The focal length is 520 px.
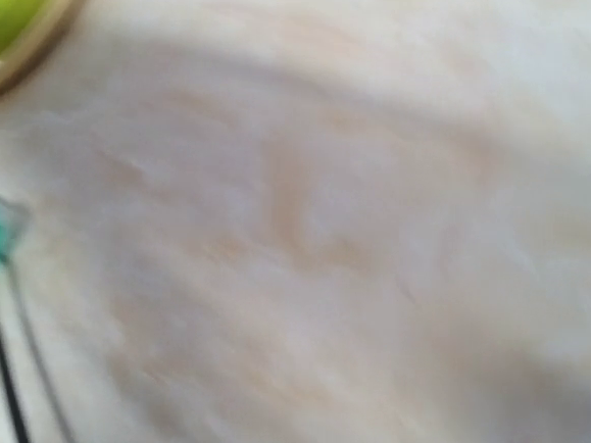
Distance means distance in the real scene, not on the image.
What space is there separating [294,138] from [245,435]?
128 millimetres

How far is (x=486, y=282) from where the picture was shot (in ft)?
0.547

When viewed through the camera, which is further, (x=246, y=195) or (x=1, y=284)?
(x=1, y=284)

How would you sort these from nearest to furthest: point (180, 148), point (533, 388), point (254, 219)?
point (533, 388), point (254, 219), point (180, 148)

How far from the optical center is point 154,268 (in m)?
0.241

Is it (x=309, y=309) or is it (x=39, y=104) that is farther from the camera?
(x=39, y=104)

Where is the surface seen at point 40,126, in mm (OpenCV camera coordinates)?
(-190, -71, 361)

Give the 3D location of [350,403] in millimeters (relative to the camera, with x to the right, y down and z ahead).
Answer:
(19, 62, 171)

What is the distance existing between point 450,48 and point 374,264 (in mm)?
101

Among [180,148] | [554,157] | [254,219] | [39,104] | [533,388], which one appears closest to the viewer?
[533,388]

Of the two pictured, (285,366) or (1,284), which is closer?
(285,366)

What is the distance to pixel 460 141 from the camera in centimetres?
19.3

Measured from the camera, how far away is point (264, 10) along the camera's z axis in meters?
0.286

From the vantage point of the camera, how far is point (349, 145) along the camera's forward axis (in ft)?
0.712

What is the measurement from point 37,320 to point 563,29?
29.6 centimetres

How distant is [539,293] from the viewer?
157 mm

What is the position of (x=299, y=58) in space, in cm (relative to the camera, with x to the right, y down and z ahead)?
(0.2, -8.2, 25.5)

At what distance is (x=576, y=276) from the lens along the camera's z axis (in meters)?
0.153

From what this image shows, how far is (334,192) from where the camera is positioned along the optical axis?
211mm

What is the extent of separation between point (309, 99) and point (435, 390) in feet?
0.466

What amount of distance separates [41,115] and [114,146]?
4.54 inches

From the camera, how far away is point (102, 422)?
0.218 meters

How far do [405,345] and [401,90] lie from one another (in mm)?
108
